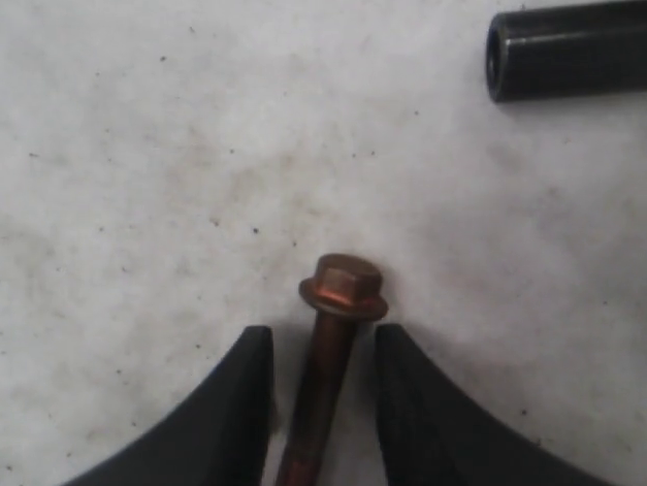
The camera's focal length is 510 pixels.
Q1. Work out whether the point at (183,446) or the point at (246,202) is the more distant one.
A1. The point at (246,202)

Q2. What's the depth to the black sleeve at (572,47)?
A2. 0.098 meters

Q3. Is it more than 0.3 meters from the camera to the point at (476,102)?
A3. No

Q4. I want to know how far the point at (273,18) is from the camera.
A4. 0.117 meters

Q5. Tell me if the point at (298,397) is nearer to the camera than 0.2 meters.
A5. Yes

Q6. How far is it from the point at (476,102) over to the black sleeve at (572,47)?
A6. 0.023 meters

Q7. What's the depth to the point at (168,296)?
A7. 0.130 meters

